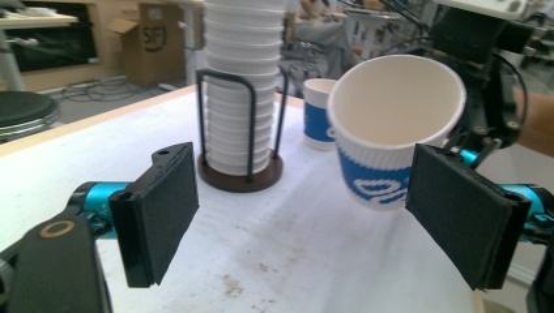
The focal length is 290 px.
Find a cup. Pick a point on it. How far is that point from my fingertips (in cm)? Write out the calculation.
Where the fingertips would meet: at (301, 175), depth ≈ 11.4 cm
Cup: at (318, 134), depth ≈ 42.1 cm
Forward = object depth - fingertip depth = 42.1 - 11.4 = 30.7 cm
Right of the fingertips ≈ 5.1 cm
Down from the fingertips ≈ -3.9 cm
Total distance = √(forward² + right² + down²) = √(30.7² + 5.1² + (-3.9)²) = 31.4 cm
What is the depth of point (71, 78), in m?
2.35
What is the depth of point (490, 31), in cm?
19.1
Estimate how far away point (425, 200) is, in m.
0.09
